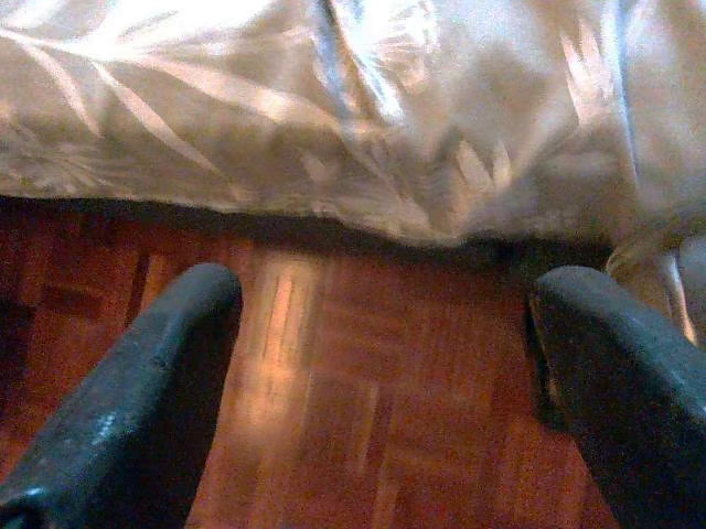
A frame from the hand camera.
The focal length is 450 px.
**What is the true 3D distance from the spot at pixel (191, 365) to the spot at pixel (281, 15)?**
17.7 cm.

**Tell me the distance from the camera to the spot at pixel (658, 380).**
6.1 cm.

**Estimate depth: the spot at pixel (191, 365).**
7.0 cm.

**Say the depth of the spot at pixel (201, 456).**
7.7 cm.

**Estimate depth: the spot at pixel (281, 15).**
19.5 cm.

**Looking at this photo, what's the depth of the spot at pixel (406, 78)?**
18.0 cm.

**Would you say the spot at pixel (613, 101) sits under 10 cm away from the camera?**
No.

